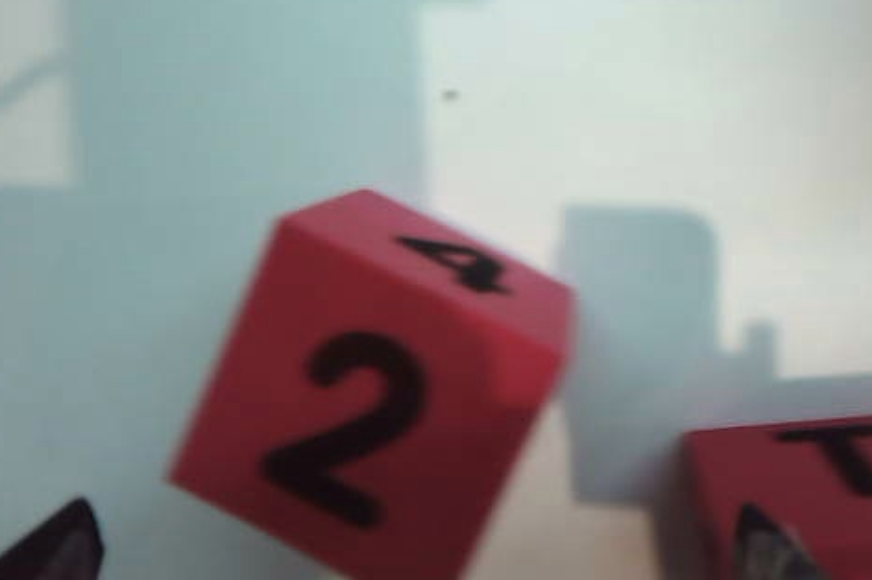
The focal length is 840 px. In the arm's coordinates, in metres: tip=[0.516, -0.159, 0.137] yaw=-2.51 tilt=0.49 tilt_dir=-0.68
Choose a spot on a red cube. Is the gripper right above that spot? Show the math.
Red cube: at (370, 401)
Where the gripper would land: (466, 431)
Offset right in the picture: about -0.015 m
Offset up in the picture: about 0.003 m
Picture right, in the arm's axes = (cos(yaw), sin(yaw)) = (cos(-2.51), sin(-2.51)) = (-0.807, -0.590)
Picture up, in the arm's axes = (-sin(yaw), cos(yaw)) = (0.590, -0.807)
Move = offset right * picture right + offset up * picture up = -0.015 * (-0.807, -0.590) + 0.003 * (0.590, -0.807) = (0.014, 0.006) m
Target = tip + move = (0.516, -0.159) + (0.014, 0.006) = (0.530, -0.153) m
Distance to move = sqrt(0.014^2 + 0.006^2) = 0.015 m
Lined up (within 0.02 m)? 0.015 < 0.02, so yes
